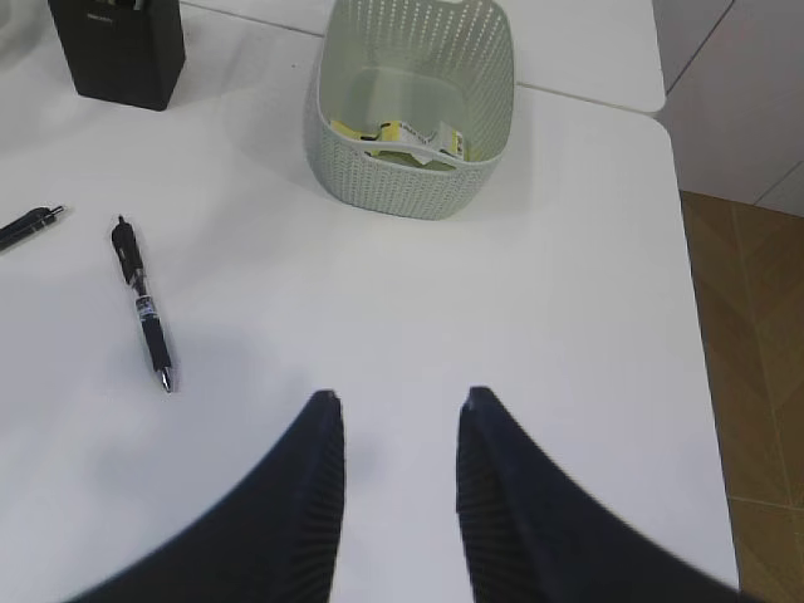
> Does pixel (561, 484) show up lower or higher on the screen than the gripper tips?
In the camera image, pixel (561, 484) appears lower than the gripper tips.
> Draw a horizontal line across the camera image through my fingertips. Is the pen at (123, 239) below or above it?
In the camera image, the pen at (123, 239) is above the fingertips.
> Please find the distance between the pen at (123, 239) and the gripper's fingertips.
From the fingertips, the distance to the pen at (123, 239) comes to 396 mm.
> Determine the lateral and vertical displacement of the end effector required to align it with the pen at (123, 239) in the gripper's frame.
In the gripper's frame, pointing the fingers straight at the pen at (123, 239) calls for a shift of 196 mm to the left and 89 mm down.
